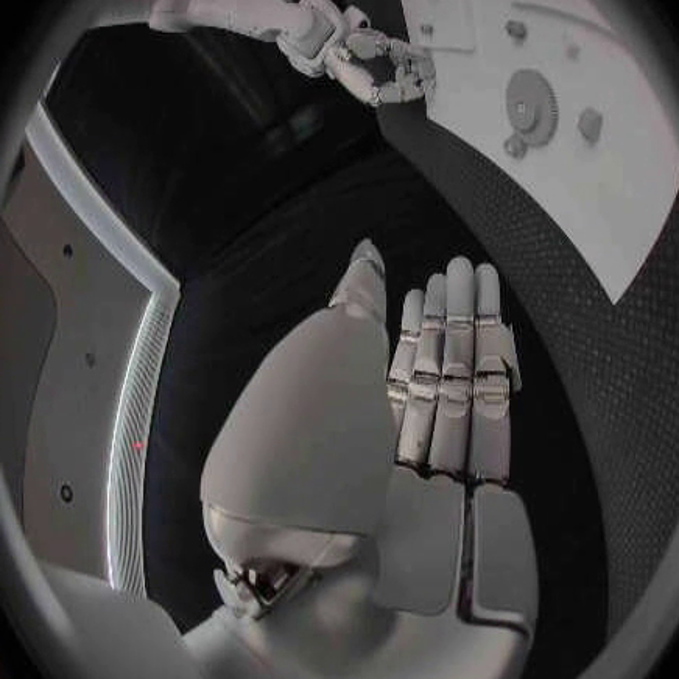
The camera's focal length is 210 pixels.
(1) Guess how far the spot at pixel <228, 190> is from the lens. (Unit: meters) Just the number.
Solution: 1.147
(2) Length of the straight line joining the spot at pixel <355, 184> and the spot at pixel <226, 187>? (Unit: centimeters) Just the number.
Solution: 82.8
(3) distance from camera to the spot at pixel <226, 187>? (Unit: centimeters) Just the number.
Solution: 112.8
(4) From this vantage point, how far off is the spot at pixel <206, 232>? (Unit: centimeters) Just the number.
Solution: 130.8
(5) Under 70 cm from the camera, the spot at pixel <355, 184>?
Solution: No
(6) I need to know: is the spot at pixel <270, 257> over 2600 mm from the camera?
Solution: No
